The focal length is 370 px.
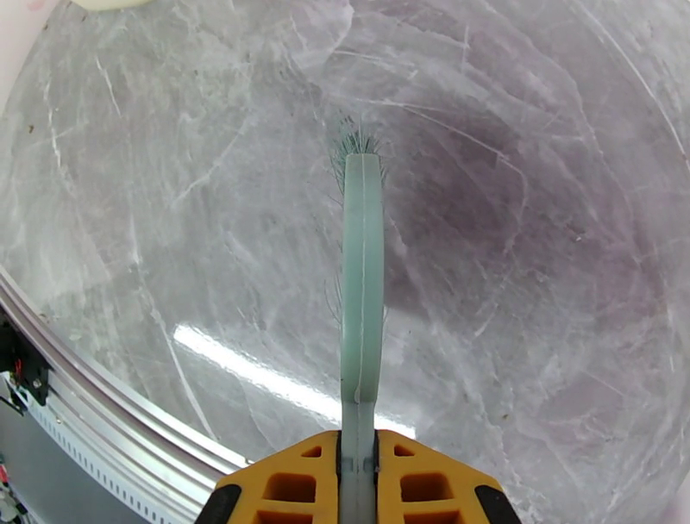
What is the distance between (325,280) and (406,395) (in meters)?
0.099

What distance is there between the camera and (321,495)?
0.062 meters

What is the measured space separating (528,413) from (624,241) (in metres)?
0.153

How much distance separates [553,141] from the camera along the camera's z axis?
9.05 inches

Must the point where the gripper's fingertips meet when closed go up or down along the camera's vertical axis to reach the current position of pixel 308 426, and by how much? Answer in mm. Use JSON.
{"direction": "down", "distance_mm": 74}

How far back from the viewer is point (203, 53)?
25.9 cm

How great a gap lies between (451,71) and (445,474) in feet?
0.853

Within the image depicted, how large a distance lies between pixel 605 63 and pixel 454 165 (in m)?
0.191

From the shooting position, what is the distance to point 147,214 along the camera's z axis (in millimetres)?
266

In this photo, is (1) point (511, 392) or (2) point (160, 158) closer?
(1) point (511, 392)

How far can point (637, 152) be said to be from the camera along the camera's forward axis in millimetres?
220

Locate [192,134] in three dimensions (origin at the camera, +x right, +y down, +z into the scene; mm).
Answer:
(-131, -104, 260)

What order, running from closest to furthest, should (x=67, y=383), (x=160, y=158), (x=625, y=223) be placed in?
(x=625, y=223)
(x=160, y=158)
(x=67, y=383)

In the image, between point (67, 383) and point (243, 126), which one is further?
point (67, 383)

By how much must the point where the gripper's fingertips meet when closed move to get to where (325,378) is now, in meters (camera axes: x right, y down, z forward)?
(-0.023, 0.034, 0.160)

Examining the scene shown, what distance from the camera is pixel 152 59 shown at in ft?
0.874

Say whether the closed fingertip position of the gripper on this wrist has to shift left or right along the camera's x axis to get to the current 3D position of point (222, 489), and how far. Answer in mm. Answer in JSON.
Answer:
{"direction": "left", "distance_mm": 30}

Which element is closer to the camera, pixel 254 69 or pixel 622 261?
pixel 622 261

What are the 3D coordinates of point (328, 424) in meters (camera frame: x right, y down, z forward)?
(-0.020, 0.120, 0.251)

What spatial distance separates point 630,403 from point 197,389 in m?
0.369

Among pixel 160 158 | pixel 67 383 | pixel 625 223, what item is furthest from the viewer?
pixel 67 383

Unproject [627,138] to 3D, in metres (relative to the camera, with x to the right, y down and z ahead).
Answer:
(0.228, -0.104, 0.221)

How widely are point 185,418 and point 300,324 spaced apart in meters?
0.141

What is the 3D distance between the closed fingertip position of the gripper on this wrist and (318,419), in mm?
177

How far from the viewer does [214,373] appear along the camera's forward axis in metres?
0.260

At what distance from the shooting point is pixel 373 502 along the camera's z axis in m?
0.065

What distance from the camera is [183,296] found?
26.2cm
